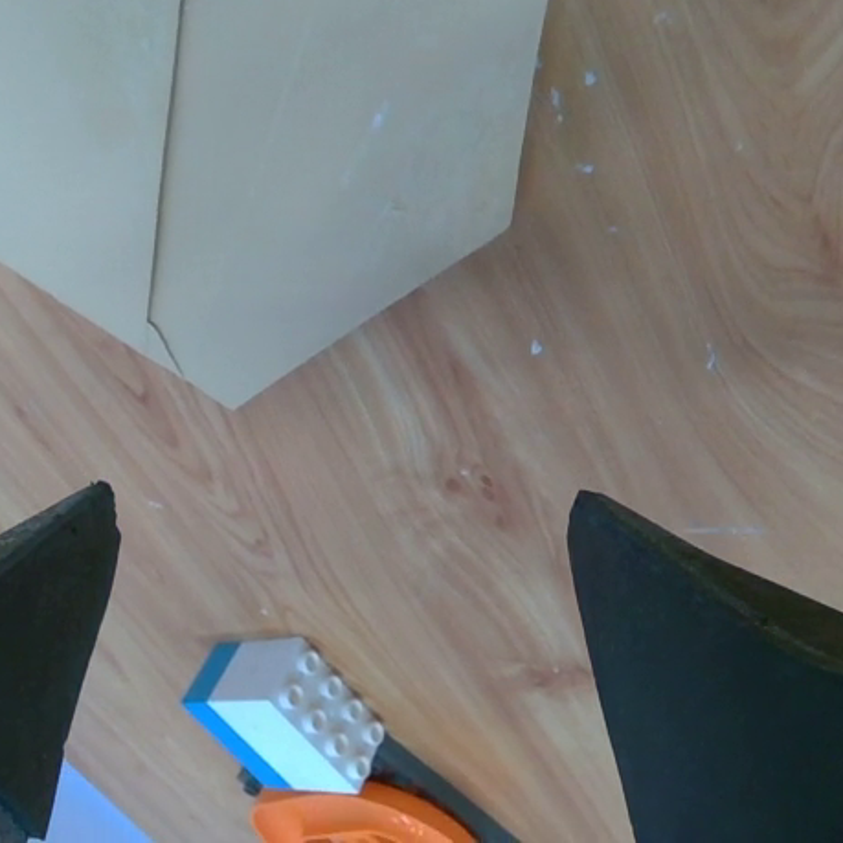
Would a move to the left bring the gripper in line with the envelope? Write 1 for yes and 0 for no.
=> 1
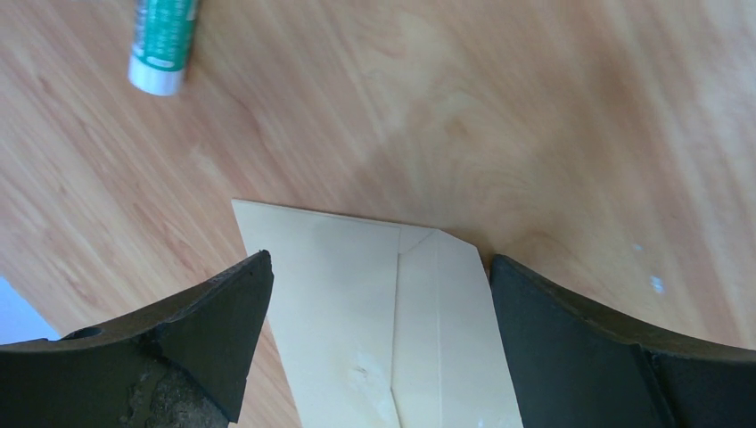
Would a move to the left bring the gripper in line with the green-and-white glue stick? Write 1 for yes and 0 for no.
=> 1
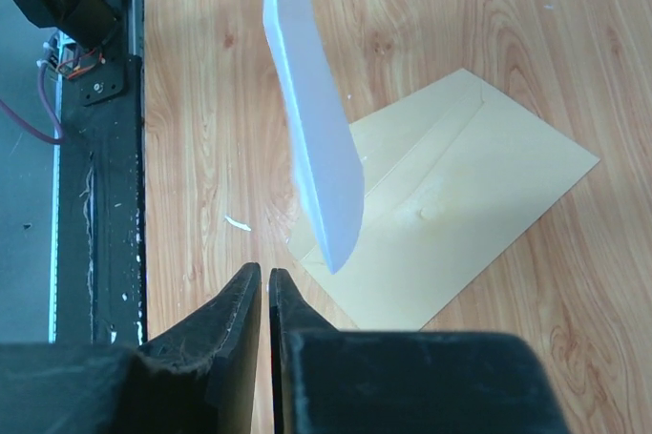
Would a move to the left bring the gripper in line with the envelope near x=471, y=166? Write 1 for yes and 0 for no.
=> 0
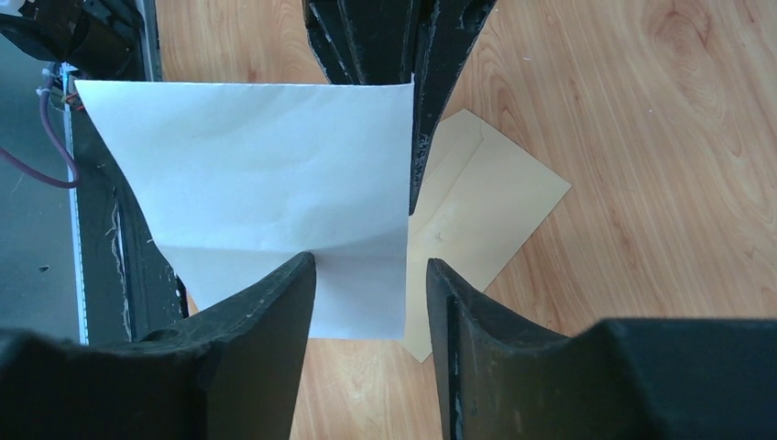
Would a move to the left bring the gripper in line with the sheet near x=266, y=165? Write 1 for yes and 0 for no.
=> 1
